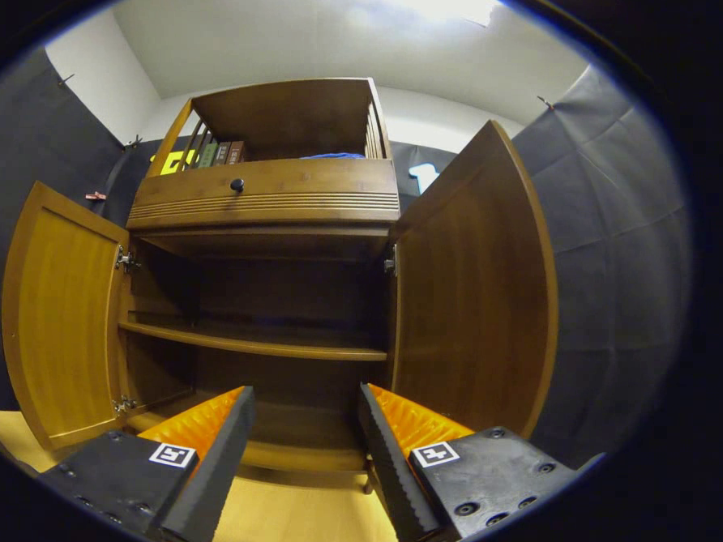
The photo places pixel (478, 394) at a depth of 17.5 centimetres.
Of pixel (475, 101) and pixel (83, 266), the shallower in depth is pixel (83, 266).
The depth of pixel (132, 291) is 39.5 centimetres.
